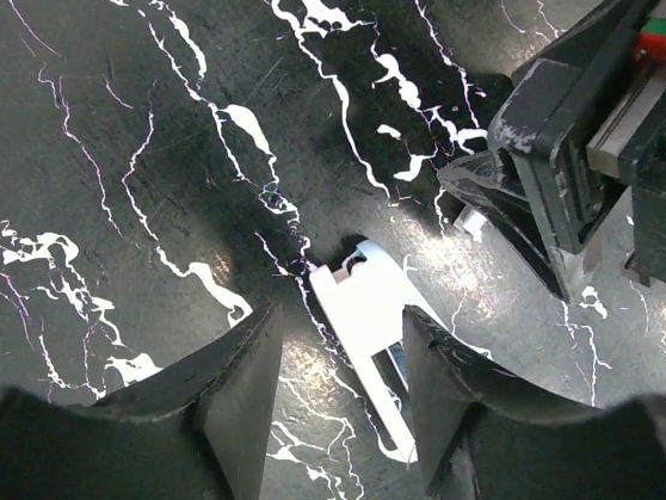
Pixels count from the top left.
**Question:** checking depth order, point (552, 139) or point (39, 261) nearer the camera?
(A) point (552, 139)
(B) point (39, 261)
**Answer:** (A)

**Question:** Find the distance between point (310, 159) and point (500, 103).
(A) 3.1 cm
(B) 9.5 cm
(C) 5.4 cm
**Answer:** (B)

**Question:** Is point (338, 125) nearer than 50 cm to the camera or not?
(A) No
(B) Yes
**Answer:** (B)

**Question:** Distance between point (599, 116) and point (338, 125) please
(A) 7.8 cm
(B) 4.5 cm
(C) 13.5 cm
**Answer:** (C)

